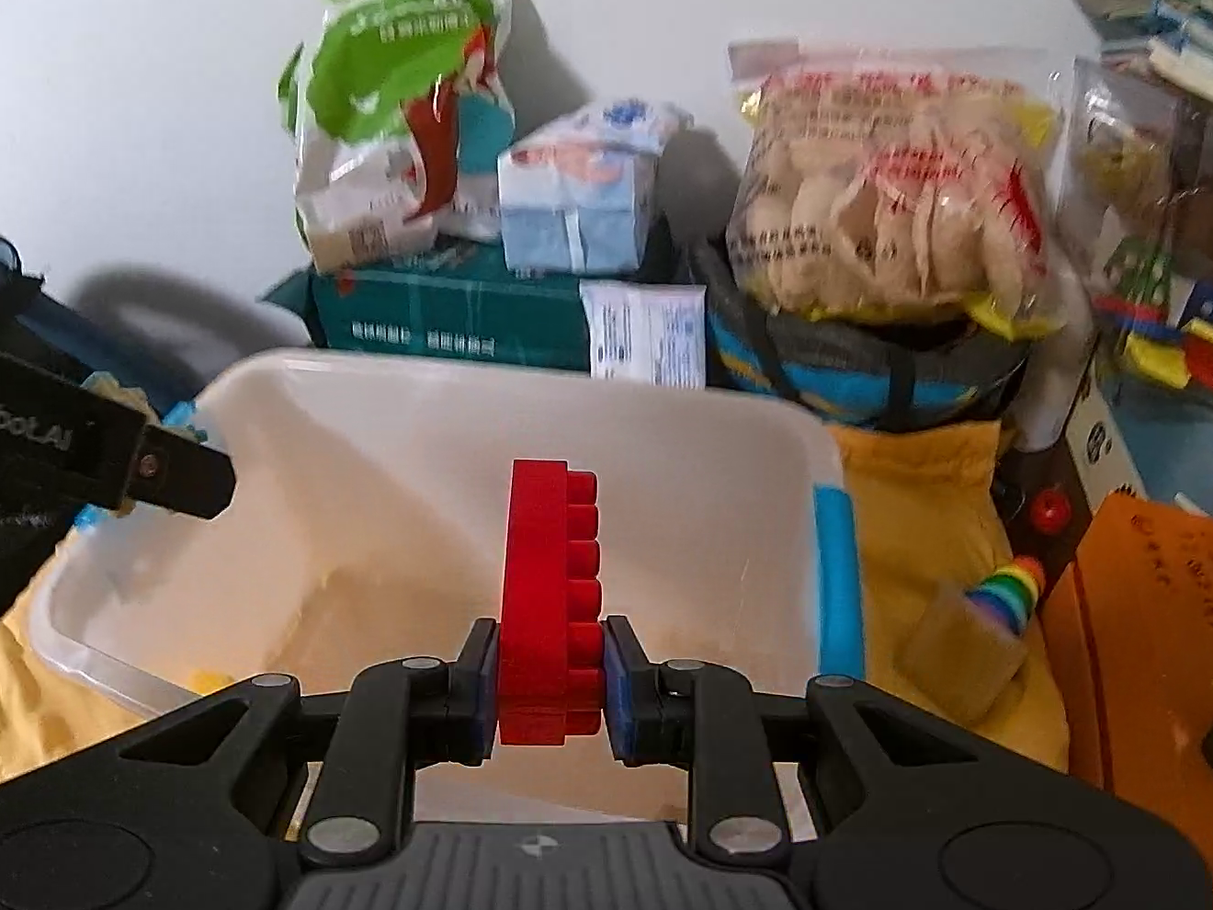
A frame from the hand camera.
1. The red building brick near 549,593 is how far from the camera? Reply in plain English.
Roughly 134 millimeters.
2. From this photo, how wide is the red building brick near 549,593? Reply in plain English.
Somewhere near 20 millimeters.
